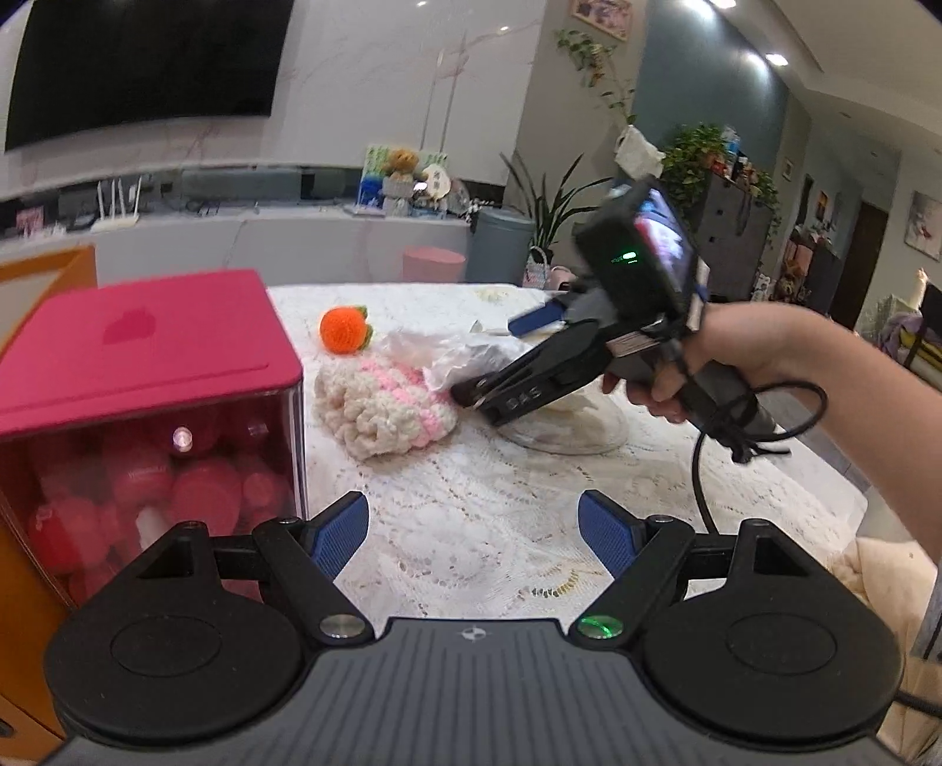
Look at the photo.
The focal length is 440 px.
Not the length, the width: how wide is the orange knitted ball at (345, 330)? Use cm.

Roughly 4.5 centimeters.

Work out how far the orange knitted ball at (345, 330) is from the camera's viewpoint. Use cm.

Roughly 36.0 centimeters.

